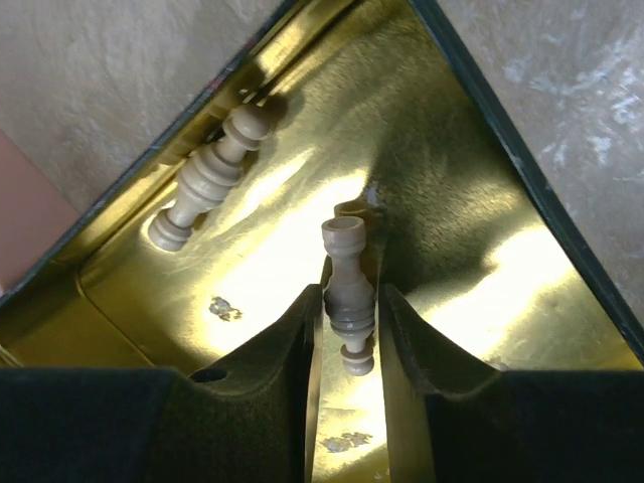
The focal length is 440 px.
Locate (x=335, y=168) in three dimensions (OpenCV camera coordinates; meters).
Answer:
(0.005, -0.023, 0.138)

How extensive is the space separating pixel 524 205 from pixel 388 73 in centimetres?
5.6

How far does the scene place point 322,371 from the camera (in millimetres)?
172

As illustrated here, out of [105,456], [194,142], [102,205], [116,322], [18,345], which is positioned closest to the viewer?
[105,456]

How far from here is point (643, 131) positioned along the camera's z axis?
0.367 ft

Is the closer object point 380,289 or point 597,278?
point 597,278

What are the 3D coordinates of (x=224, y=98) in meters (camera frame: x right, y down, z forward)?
(-0.023, -0.035, 0.109)

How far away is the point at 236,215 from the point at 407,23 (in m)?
0.082

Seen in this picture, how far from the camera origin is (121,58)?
0.479ft

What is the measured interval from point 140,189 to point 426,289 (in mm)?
103

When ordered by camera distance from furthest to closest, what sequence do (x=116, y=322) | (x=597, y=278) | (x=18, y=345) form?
(x=116, y=322)
(x=18, y=345)
(x=597, y=278)

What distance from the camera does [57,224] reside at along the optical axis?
0.548 feet

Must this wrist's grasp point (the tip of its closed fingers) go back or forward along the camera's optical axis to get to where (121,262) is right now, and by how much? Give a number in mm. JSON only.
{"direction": "forward", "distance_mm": 27}

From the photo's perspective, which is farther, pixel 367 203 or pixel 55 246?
pixel 367 203

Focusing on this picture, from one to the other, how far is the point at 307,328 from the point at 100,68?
4.48 inches

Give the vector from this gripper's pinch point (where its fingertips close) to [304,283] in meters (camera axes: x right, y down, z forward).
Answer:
(-0.016, -0.003, 0.010)

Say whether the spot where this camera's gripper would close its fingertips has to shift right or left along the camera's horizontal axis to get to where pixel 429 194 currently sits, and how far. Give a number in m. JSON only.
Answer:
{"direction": "right", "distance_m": 0.023}

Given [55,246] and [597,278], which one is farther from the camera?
[55,246]

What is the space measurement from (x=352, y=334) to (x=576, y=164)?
0.084m

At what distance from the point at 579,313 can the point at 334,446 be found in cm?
11.5

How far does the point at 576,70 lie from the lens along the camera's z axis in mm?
111

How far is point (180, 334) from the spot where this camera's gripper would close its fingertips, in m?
0.079

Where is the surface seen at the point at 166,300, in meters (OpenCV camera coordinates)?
(-0.061, 0.023, 0.178)

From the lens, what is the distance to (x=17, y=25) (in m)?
0.152

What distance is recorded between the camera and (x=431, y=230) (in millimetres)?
138

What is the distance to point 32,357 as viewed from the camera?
0.159 m

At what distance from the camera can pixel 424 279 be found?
146 mm
